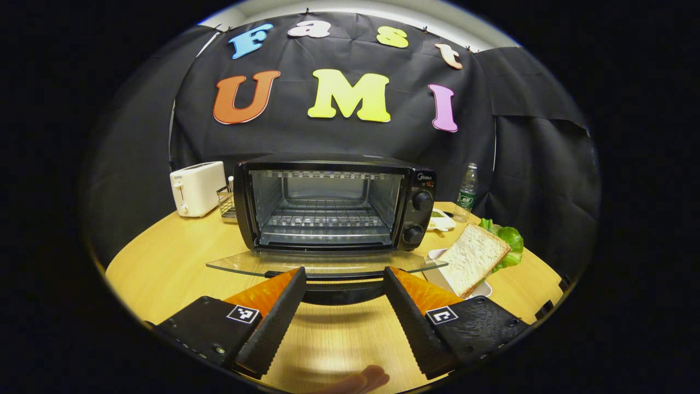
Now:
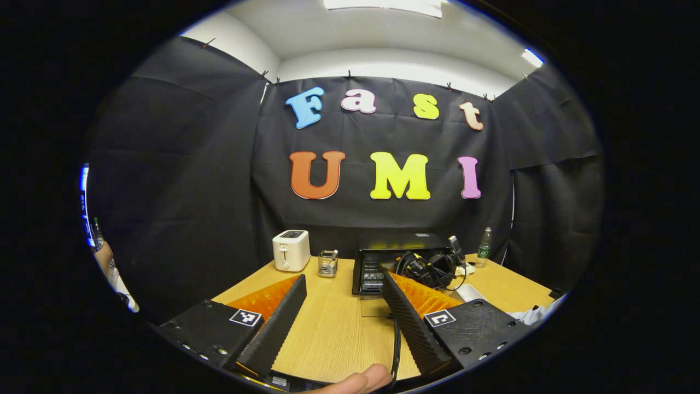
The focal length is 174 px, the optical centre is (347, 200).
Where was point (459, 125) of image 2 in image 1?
[432, 58]
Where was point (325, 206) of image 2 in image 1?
[250, 131]
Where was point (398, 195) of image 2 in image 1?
[346, 113]
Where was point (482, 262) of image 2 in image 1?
[462, 215]
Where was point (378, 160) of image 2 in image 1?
[322, 76]
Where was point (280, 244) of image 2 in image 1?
[176, 178]
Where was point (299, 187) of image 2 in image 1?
[222, 112]
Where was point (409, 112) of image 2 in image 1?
[370, 38]
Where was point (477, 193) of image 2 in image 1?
[452, 127]
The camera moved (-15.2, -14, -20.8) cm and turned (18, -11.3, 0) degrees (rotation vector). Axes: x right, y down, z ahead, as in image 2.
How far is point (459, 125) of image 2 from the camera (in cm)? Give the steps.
In image 1: (432, 58)
Lens distortion: too large to triangulate
Depth ≈ 88.3 cm
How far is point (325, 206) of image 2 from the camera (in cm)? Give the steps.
In image 1: (250, 131)
Lens distortion: too large to triangulate
Depth ≈ 91.4 cm
